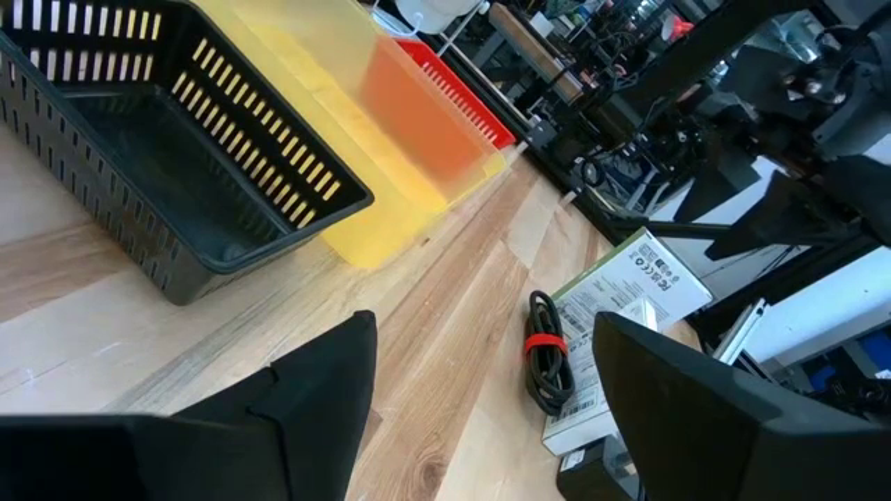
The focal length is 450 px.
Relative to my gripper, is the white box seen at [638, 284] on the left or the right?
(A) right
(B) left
A
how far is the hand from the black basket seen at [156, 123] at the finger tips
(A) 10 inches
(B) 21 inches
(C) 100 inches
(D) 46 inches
A
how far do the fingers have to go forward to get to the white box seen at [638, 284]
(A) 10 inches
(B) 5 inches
A
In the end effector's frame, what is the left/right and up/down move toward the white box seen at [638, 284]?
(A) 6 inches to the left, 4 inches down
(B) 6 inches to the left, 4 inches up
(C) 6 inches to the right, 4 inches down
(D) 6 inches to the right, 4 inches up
C
